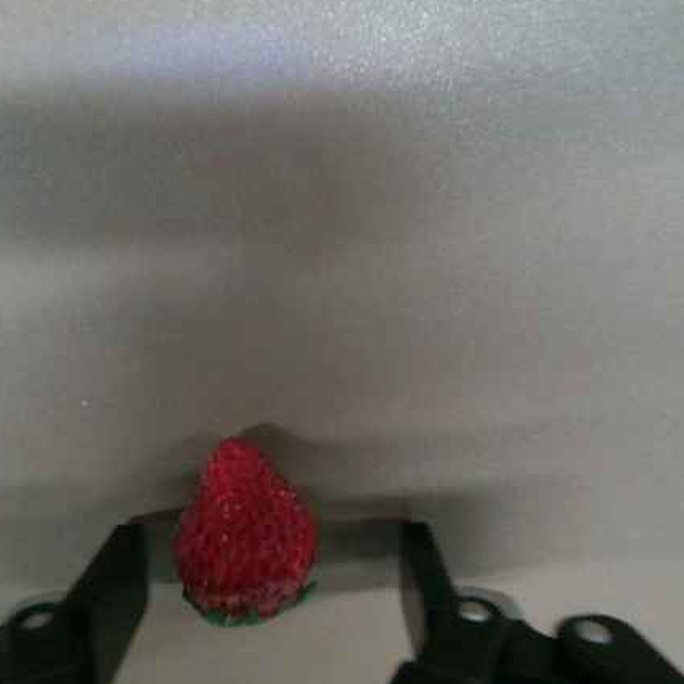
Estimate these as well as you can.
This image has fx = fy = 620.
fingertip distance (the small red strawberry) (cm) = 3.8
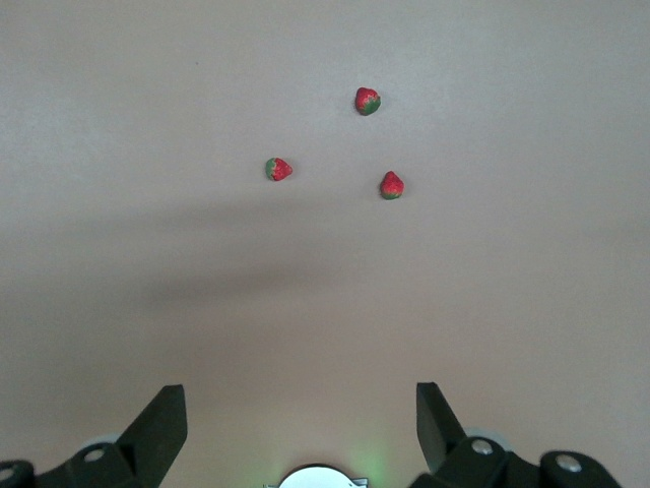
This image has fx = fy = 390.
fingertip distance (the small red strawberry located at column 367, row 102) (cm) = 44.3
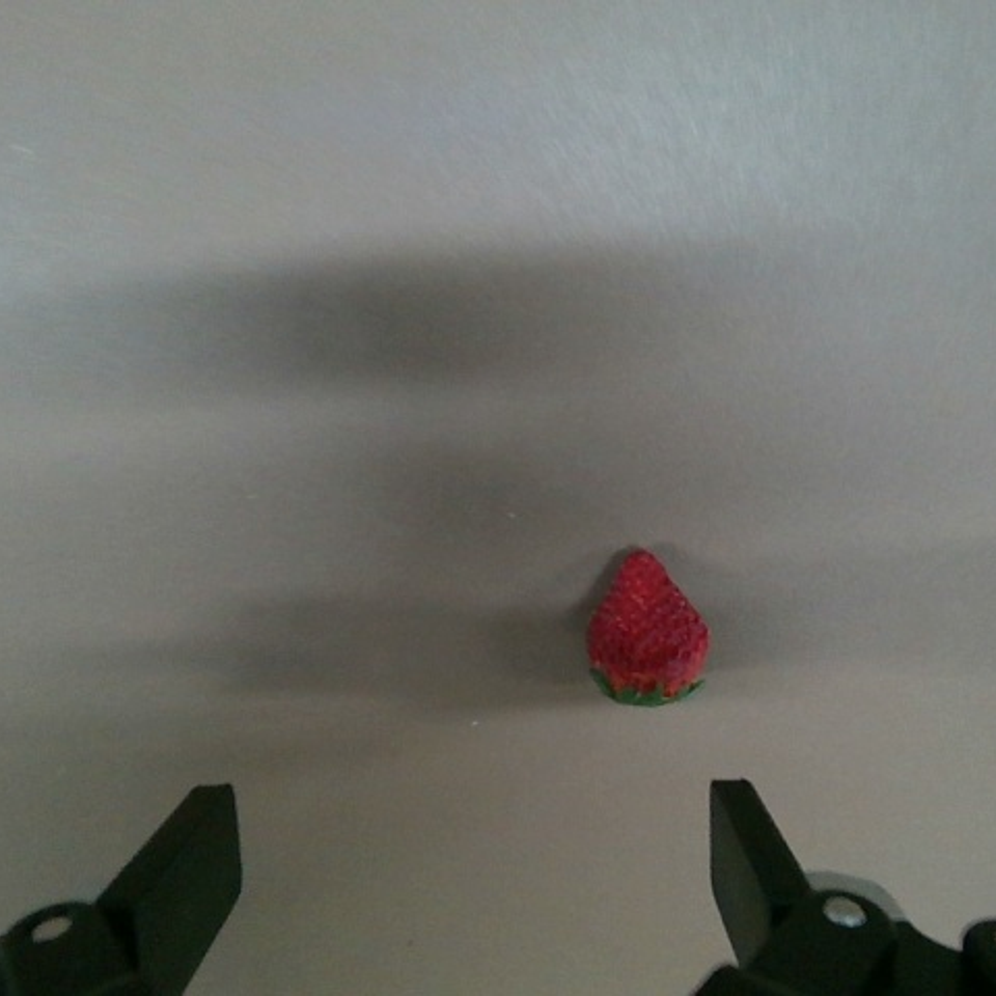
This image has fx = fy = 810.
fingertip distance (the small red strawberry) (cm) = 6.3
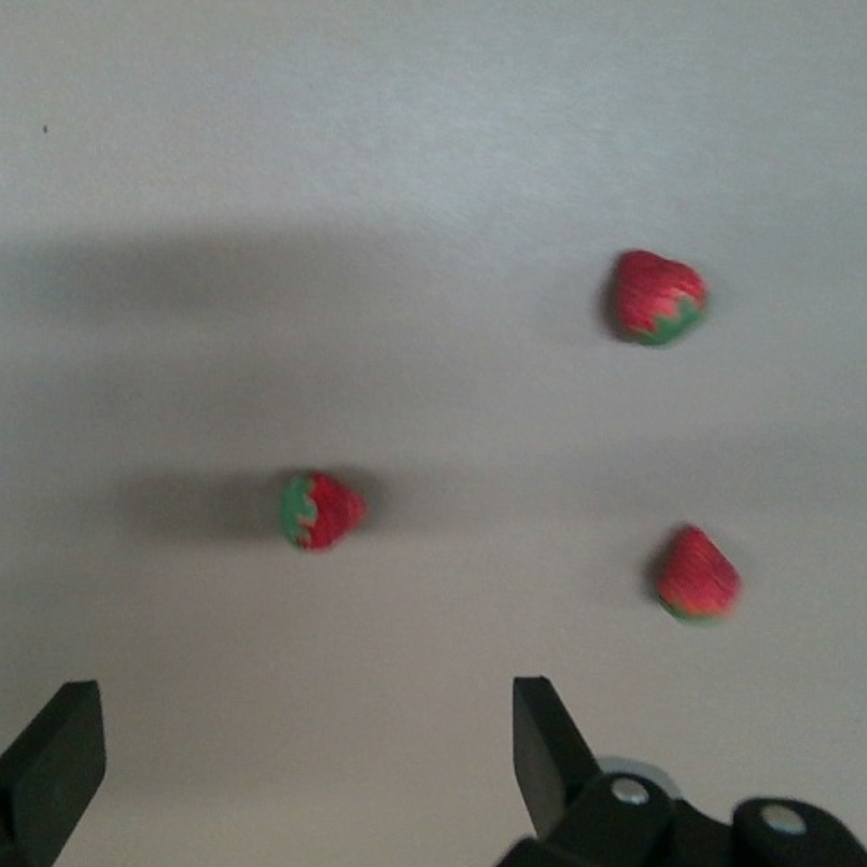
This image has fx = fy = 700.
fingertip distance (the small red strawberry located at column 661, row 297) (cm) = 18.8
